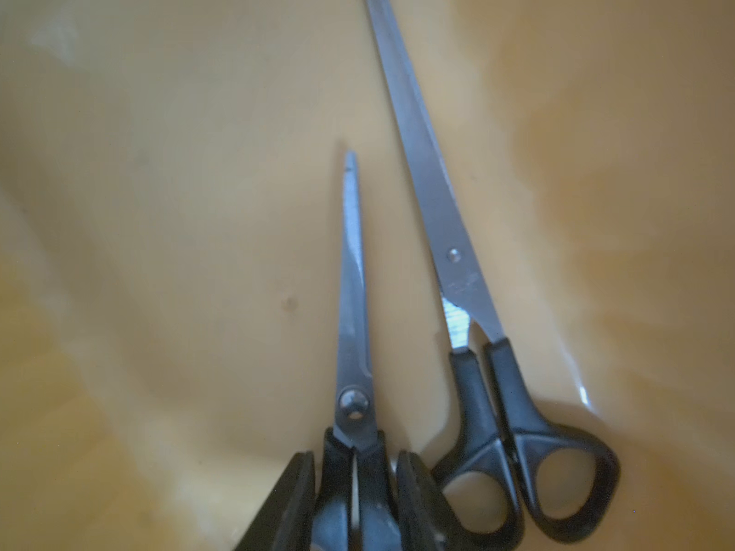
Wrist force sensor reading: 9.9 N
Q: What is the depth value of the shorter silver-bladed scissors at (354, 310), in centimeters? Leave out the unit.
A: 8.5
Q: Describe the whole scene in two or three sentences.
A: Two pairs of closed scissors with silver blades and black handles lie on a smooth, yellowish-tan surface. The pair on the right reaches beyond the top edge of the photo, while the other pair lies to its left with its tip in view. Two dark gripper fingers show at the bottom edge, on either side of the left pair's handles.
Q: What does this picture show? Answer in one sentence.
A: It shows two pairs of scissors on a yellowish-tan surface, with a dark gripper at the bottom edge.
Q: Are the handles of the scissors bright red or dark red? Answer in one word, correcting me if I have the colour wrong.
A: Black
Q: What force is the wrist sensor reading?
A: The wrist force sensor reads 9.9 N.
